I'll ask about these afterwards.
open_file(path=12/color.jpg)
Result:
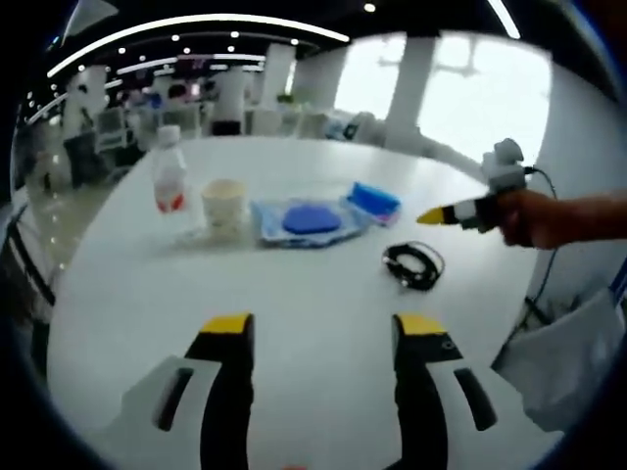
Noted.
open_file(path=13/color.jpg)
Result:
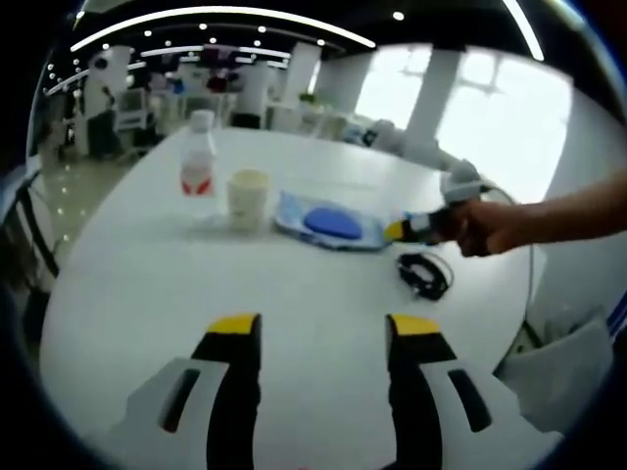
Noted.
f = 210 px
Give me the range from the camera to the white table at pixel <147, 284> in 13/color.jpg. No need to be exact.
18 centimetres or so.
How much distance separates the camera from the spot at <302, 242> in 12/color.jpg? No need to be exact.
Close to 33 centimetres.
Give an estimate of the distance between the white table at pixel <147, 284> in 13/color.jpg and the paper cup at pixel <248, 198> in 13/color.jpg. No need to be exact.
Just about 18 centimetres.
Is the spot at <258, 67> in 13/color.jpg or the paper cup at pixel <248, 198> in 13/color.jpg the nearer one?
That's the paper cup at pixel <248, 198> in 13/color.jpg.
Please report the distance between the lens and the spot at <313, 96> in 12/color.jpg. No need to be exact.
It's about 448 centimetres away.
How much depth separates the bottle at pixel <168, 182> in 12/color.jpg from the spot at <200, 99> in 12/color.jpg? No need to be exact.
Close to 194 centimetres.
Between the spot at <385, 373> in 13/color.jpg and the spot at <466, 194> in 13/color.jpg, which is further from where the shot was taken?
The spot at <466, 194> in 13/color.jpg lies farther out.
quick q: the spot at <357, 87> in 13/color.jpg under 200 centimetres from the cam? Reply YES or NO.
NO
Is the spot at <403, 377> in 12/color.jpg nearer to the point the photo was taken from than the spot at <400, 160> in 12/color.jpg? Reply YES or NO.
YES
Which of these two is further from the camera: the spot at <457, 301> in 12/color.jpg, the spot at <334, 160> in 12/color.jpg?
I'd go with the spot at <334, 160> in 12/color.jpg.
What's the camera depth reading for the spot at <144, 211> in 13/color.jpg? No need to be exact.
Its depth is about 27 centimetres.
